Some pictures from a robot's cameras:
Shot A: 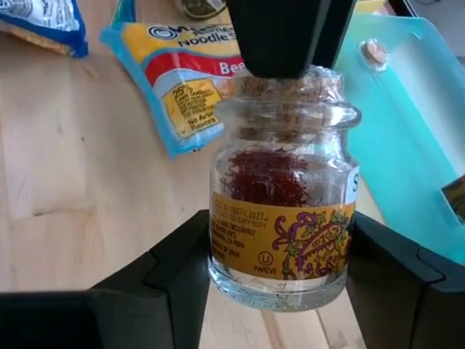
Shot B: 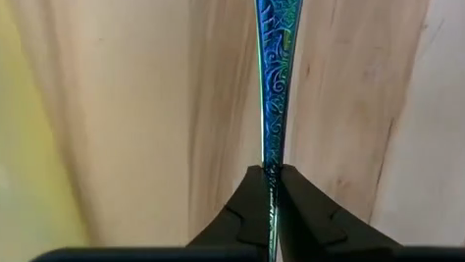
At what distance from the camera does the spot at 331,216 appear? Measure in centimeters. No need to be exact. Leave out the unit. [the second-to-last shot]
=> 8
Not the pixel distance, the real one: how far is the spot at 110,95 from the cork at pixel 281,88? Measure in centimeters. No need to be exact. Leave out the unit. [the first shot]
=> 19
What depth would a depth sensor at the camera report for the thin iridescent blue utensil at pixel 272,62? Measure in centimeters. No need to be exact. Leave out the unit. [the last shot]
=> 9
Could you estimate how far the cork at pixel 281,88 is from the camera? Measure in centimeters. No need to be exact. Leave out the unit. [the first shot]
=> 7
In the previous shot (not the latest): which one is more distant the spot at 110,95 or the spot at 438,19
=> spot at 438,19
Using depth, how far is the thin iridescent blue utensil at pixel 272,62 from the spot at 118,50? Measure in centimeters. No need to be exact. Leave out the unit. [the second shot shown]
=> 7
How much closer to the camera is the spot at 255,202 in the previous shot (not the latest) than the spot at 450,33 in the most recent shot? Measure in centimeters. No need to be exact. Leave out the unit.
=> 4
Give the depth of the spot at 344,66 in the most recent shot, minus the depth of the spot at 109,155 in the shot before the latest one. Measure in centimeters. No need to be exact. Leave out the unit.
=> -10
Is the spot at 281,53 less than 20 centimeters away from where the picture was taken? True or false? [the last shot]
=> True.
